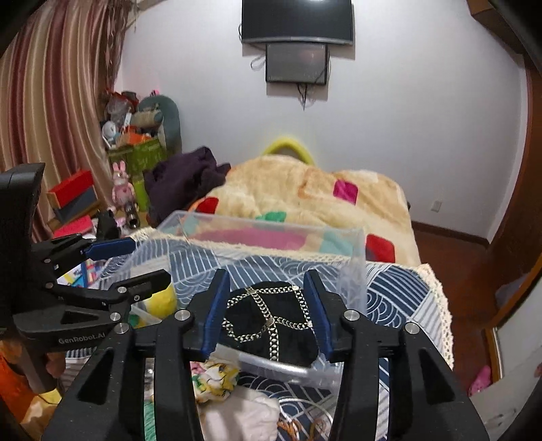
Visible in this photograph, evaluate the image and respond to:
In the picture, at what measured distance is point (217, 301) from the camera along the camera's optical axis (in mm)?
90

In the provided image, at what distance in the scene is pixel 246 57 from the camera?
111.2 centimetres

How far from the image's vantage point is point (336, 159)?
138.4 centimetres

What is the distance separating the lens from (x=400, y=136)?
1129 millimetres

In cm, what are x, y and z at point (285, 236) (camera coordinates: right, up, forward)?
(2.6, -1.4, 26.5)

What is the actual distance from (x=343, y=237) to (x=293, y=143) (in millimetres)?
1301

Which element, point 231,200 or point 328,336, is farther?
point 231,200

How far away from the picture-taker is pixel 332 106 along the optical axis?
117.9cm

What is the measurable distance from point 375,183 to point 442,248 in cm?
127.6

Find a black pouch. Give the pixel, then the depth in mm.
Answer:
[271, 319], 176 mm

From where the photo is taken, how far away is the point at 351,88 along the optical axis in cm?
106.6

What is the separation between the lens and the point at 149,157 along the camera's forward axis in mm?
1368

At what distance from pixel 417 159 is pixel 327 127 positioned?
2.348ft

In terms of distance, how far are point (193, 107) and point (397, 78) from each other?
152.8cm

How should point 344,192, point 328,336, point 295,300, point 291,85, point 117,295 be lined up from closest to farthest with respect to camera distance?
point 328,336, point 117,295, point 295,300, point 344,192, point 291,85

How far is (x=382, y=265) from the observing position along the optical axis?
259 mm

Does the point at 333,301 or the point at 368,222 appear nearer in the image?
the point at 333,301

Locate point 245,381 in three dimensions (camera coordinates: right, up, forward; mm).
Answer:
(-19, -151, 162)
